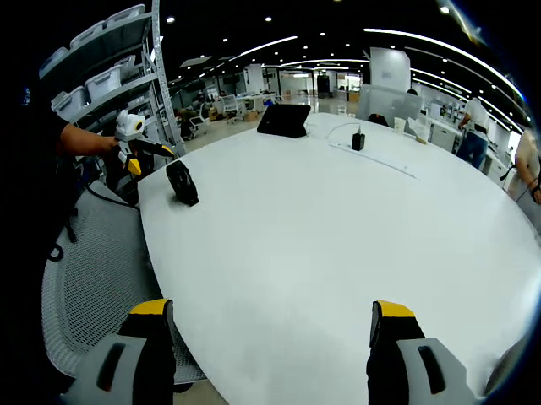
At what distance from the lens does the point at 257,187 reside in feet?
1.23

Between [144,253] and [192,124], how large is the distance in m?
3.89

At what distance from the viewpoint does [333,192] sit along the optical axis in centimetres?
33.6

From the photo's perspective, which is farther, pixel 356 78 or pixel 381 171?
pixel 356 78

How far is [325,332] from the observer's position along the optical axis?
0.513 feet

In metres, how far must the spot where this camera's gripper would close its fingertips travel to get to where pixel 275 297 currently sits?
0.08

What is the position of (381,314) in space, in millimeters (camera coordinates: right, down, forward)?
(61, 56, 75)

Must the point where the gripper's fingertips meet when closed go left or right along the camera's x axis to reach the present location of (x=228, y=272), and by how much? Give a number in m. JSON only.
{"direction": "left", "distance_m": 0.063}

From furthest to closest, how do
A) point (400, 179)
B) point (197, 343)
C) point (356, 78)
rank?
point (356, 78), point (400, 179), point (197, 343)

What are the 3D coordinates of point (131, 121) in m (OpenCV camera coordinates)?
(-0.343, -0.227, 0.288)

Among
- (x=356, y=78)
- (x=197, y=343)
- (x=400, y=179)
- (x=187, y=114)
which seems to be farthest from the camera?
(x=356, y=78)

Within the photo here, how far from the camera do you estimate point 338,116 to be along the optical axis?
35.91 inches

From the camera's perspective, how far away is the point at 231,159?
0.51 metres

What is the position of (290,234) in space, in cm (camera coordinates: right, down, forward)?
(2.7, 3.2, 26.9)

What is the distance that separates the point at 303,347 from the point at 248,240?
173mm

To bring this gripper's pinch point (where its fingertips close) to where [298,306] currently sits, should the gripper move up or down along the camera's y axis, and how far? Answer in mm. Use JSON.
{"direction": "down", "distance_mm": 45}

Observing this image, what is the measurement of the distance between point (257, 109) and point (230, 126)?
3.092 ft

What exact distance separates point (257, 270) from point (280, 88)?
6.07m

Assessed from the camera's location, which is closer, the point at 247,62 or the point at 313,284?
the point at 313,284

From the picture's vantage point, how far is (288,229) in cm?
27.8

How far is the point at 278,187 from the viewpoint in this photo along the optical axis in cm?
36.7

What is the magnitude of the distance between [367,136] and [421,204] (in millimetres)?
438

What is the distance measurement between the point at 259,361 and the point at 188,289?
0.437ft

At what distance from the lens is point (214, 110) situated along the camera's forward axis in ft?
12.94

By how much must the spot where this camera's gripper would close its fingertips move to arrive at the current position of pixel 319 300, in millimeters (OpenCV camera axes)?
(50, 40, 62)

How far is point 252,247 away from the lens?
0.26 metres

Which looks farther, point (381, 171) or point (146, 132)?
point (146, 132)
